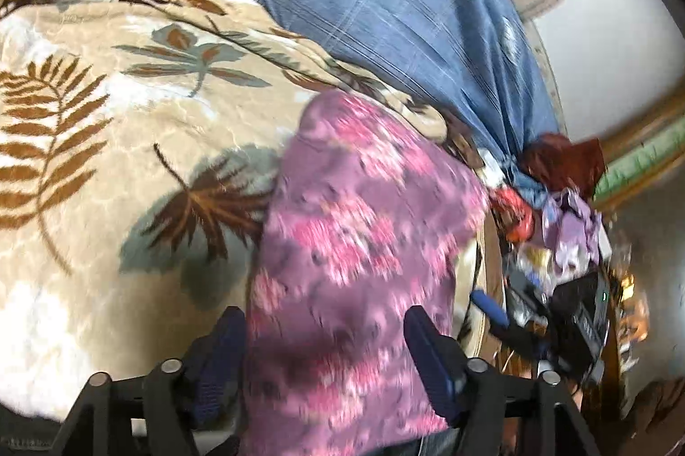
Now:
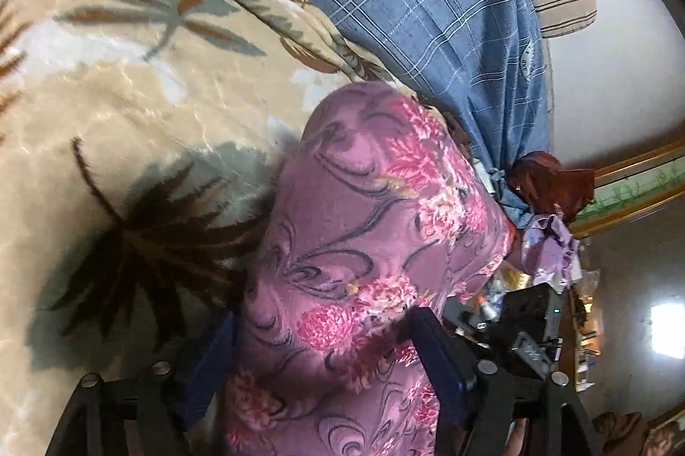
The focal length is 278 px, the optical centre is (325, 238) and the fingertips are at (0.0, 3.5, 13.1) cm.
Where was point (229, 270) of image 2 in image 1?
[255, 220]
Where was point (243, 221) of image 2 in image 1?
[263, 190]
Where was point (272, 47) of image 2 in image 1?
[276, 78]
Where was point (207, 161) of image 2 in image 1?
[238, 155]
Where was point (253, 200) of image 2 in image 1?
[269, 178]
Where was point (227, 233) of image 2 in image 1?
[253, 197]
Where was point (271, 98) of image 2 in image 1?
[278, 115]
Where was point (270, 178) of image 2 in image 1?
[280, 165]
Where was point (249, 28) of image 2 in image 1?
[256, 67]
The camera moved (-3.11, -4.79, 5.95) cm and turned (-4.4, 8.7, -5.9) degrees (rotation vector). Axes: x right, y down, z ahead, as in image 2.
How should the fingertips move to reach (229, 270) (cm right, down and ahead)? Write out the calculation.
Same point in image 1: (255, 220)
Lens distortion: small
With the camera's turn undone = (255, 220) rotated by (4.4, -8.7, 5.9) degrees = (211, 187)
Parallax in y = 187 − 270 = -83 px
Pixels from centre = 187 − 238 = -51 px
Depth = (focal length × move down − pixels from centre × move ahead) / parallax = (278 × (-4.79) − (-51) × 5.95) / (-83) = (-1331.62 − (-303.45)) / (-83) = -1028.17 / (-83) = 12.4 cm
Right of the camera ≈ -4.5 cm
Down from the camera ≈ 1.5 cm
Offset = (right, down, depth) − fingertips = (-4.5, 1.5, 12.4) − (0.0, 3.5, 13.1) = (-4.5, -2.0, -0.7) cm
Between the fingers? no
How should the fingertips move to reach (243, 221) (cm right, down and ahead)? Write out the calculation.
Same point in image 1: (263, 190)
Lens distortion: small
With the camera's turn undone = (263, 190) rotated by (4.4, -8.7, 5.9) degrees = (222, 156)
Parallax in y = 156 − 221 = -65 px
Pixels from centre = 156 − 238 = -82 px
Depth = (focal length × move down − pixels from centre × move ahead) / parallax = (278 × (-4.79) − (-82) × 5.95) / (-65) = (-1331.62 − (-487.9)) / (-65) = -843.72 / (-65) = 13.0 cm
Right of the camera ≈ -4.0 cm
Down from the camera ≈ -0.8 cm
Offset = (right, down, depth) − fingertips = (-4.0, -0.8, 13.0) − (0.0, 3.5, 13.1) = (-4.0, -4.3, -0.1) cm
Between the fingers? no
